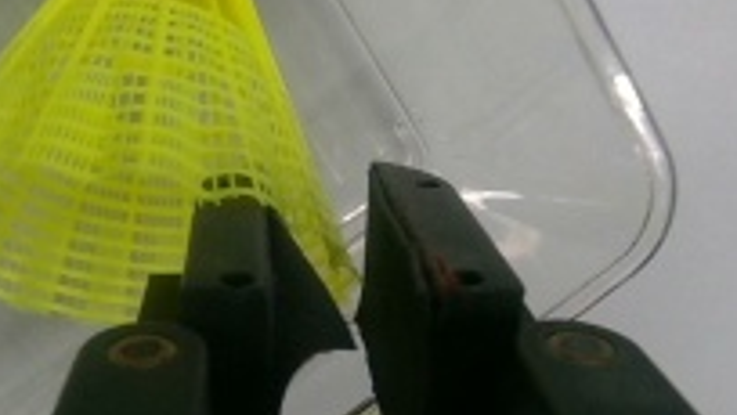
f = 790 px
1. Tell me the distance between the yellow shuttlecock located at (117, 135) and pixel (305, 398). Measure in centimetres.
8.3 centimeters.
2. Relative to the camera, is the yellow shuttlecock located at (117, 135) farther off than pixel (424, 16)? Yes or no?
No.
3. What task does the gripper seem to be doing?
It seems to be picking up a shuttlecock from a container or placing it there.
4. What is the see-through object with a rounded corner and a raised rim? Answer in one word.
Container
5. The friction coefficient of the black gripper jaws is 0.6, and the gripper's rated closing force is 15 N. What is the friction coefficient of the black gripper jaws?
The friction coefficient of the black gripper jaws is 0.6.
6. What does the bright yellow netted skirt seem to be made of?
Flexible plastic, such as nylon
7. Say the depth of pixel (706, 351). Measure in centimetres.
20.1 centimeters.
